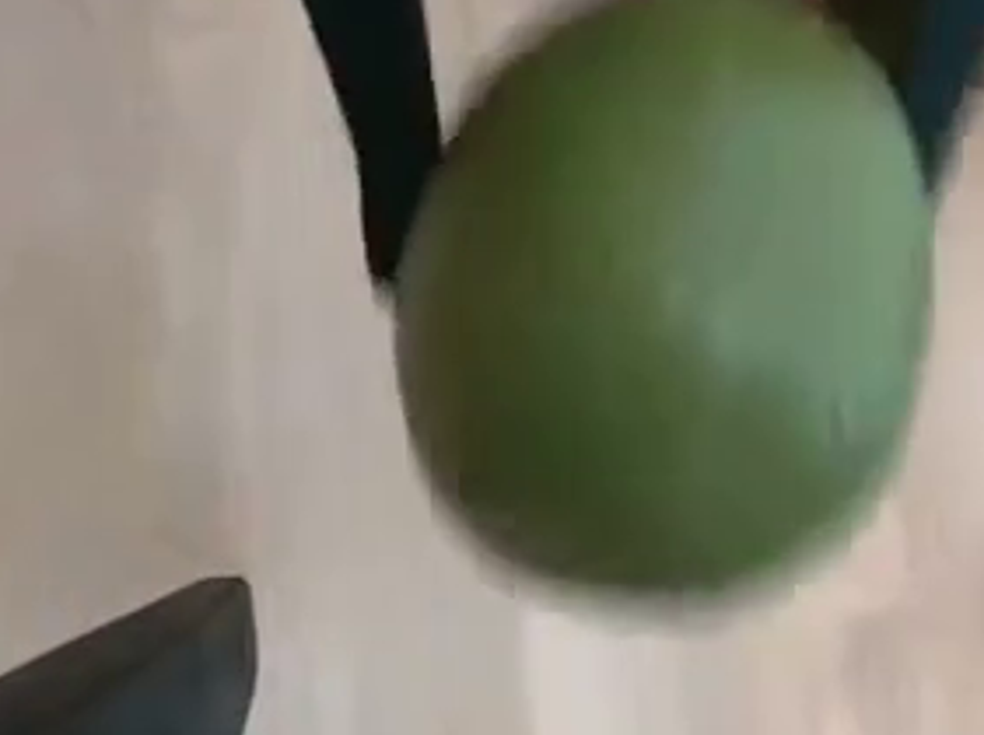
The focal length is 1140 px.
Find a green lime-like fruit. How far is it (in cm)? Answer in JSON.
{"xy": [667, 250], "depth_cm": 8.2}
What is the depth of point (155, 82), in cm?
30.7
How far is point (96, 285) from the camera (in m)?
0.285
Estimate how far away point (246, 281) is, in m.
0.303
